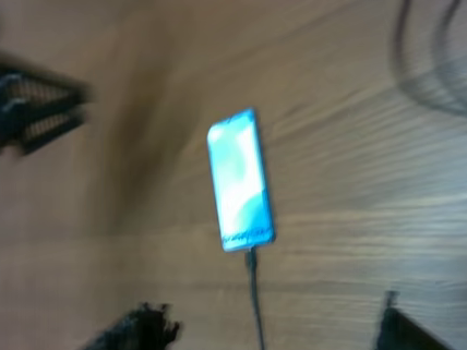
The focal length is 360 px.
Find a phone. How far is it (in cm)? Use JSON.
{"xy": [246, 219], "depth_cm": 41.6}
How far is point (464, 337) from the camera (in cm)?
29.5
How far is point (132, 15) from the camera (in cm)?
58.6
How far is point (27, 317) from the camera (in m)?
0.72
